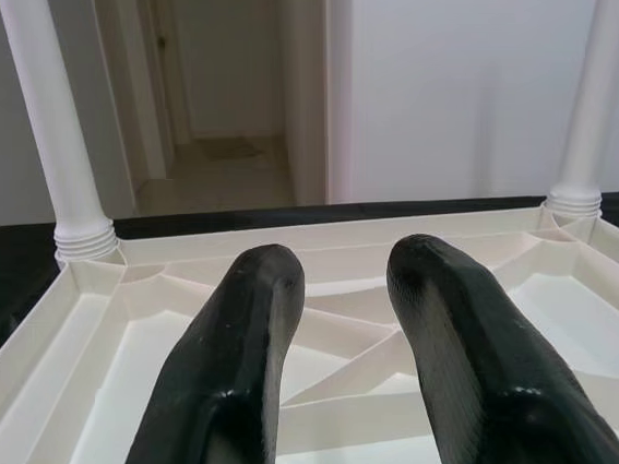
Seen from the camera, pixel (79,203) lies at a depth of 35.6 centimetres.
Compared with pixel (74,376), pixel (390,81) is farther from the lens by 39.7 centimetres.
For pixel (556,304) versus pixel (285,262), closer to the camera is pixel (285,262).
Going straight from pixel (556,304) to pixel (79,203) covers 37.3 centimetres.
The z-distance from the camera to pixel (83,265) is 36.3 centimetres.
